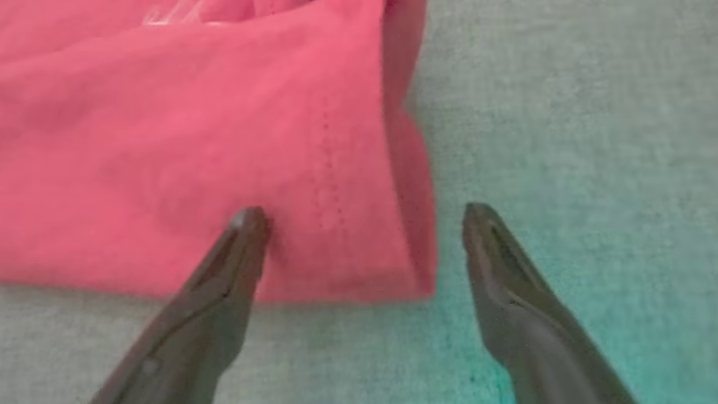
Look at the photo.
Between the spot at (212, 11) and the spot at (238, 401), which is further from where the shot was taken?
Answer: the spot at (212, 11)
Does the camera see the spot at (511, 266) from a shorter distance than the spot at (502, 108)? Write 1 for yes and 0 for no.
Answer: 1
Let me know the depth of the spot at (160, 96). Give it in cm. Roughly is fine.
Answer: 13 centimetres
